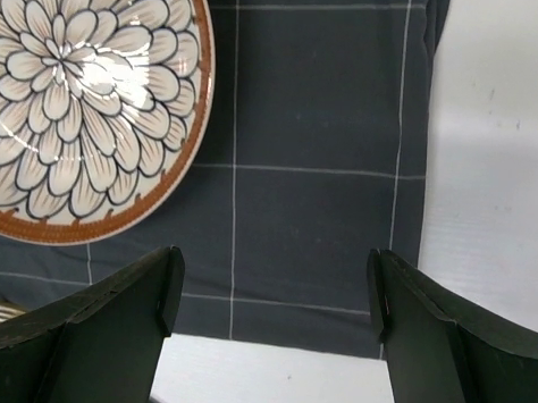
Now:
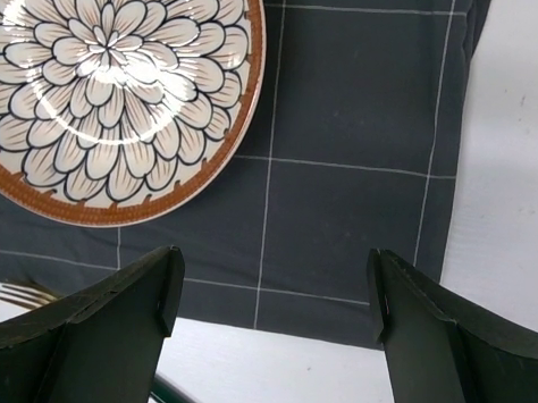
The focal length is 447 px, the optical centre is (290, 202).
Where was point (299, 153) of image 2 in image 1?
[263, 159]
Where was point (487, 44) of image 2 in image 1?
[451, 36]
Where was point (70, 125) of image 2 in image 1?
[30, 142]
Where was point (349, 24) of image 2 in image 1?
[305, 23]
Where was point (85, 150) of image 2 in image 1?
[47, 166]
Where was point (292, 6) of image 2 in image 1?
[245, 7]
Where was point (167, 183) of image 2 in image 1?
[128, 196]
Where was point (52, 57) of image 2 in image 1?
[7, 72]
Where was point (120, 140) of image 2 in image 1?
[81, 154]
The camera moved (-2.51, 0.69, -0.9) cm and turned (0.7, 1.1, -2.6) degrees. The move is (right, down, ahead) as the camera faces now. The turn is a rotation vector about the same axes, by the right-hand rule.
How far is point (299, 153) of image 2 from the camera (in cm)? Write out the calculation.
Same point in image 1: (263, 159)
Lens distortion: small
Corrected for the turn = (263, 159) rotated by (-0.7, -1.1, 2.6) degrees = (256, 163)
Shift in x = 256 − 299 = -43 px
Pixels from centre = 256 − 290 = -34 px
Depth = (focal length × move right − pixels from centre × move ahead) ÷ shift = (447 × (-2.51) − (-34) × (-0.9)) ÷ (-43) = (-1121.97 − 30.6) ÷ (-43) = -1152.57 ÷ (-43) = 26.8 cm
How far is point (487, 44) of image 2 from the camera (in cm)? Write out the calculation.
Same point in image 1: (451, 36)
Lens distortion: small
Corrected for the turn = (451, 36) rotated by (-0.7, -1.1, 2.6) degrees = (448, 50)
Shift in x = 448 − 487 = -39 px
Pixels from centre = 448 − 290 = 158 px
Depth = (focal length × move right − pixels from centre × move ahead) ÷ shift = (447 × (-2.51) − 158 × (-0.9)) ÷ (-39) = (-1121.97 − (-142.2)) ÷ (-39) = -979.77 ÷ (-39) = 25.1 cm
